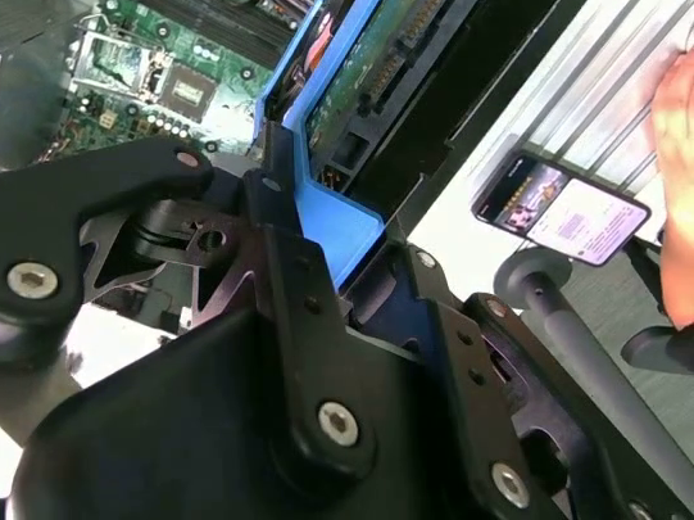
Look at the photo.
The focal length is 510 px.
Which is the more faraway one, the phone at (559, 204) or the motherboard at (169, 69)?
The phone
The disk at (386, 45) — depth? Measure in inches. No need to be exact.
5 in
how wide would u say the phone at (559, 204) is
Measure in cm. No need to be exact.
8 cm
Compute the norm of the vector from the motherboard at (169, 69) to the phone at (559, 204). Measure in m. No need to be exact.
0.38 m
